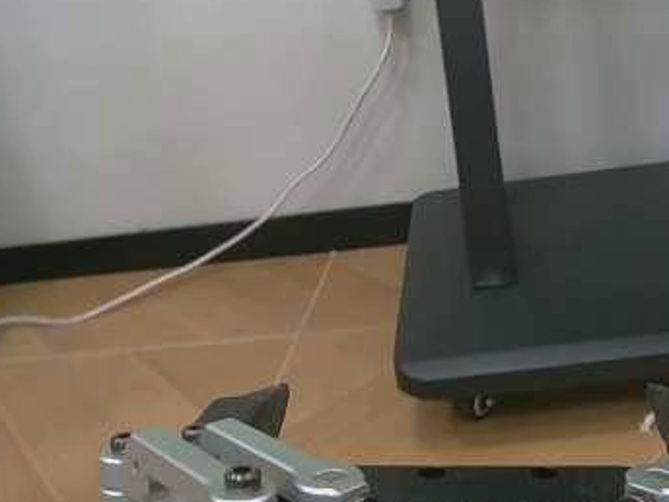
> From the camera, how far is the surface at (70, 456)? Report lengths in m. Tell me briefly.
Roughly 0.740 meters from the viewpoint.
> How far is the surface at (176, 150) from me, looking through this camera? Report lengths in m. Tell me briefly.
The camera is 1.045 meters from the surface at (176, 150).
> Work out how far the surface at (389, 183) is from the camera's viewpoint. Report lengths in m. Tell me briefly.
About 1.017 meters.
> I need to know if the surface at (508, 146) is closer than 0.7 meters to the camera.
no
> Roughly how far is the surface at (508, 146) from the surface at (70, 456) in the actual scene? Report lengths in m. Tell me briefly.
Straight line: 0.598 meters.
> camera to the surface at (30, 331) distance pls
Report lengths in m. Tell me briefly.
Looks like 1.015 meters.
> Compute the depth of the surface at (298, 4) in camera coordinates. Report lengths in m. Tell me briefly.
0.937 meters or so.
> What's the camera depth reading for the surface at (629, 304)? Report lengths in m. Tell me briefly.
Roughly 0.610 meters.
